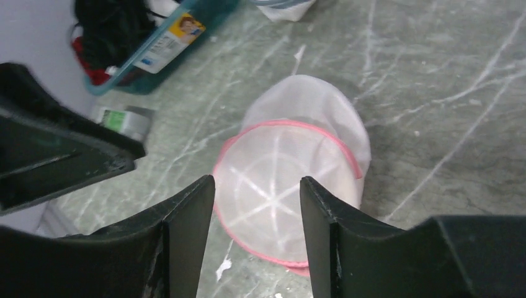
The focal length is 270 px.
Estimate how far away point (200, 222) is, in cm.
12.1
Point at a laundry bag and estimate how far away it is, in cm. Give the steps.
Position in the image: (302, 139)
Edge pixels: (243, 247), (345, 96)
Size in pixels = √((345 - 243)² + (247 - 96)²) = 182 px
Actual size ≈ 19.1 cm
Distance from the camera = focal length × actual size / size in pixels = 270 × 19.1 / 182 = 28.3 cm
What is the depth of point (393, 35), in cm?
29.6
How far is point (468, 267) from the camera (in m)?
0.03
